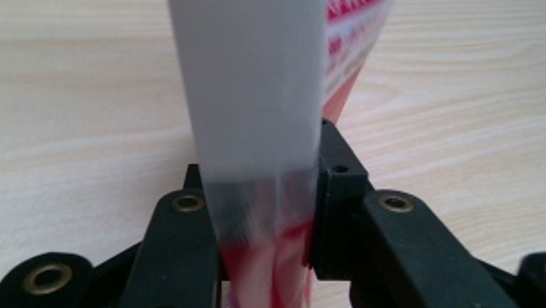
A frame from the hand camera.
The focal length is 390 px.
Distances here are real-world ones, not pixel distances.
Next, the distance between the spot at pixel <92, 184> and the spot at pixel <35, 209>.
2.1 centimeters
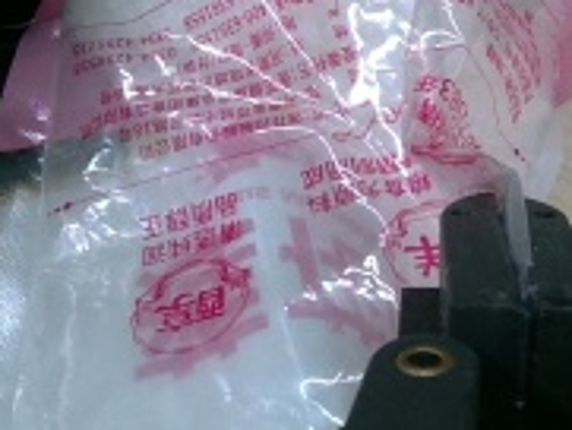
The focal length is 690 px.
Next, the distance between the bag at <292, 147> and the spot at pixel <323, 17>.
2.9 centimeters
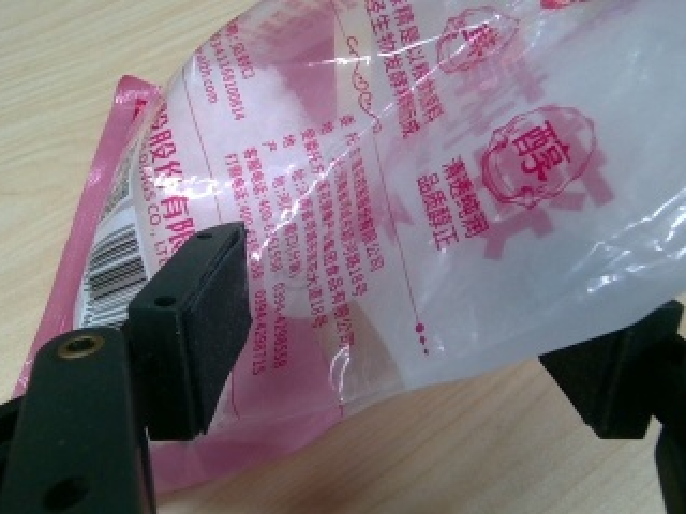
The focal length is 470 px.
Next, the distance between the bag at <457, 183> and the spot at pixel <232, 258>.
4.3 centimeters
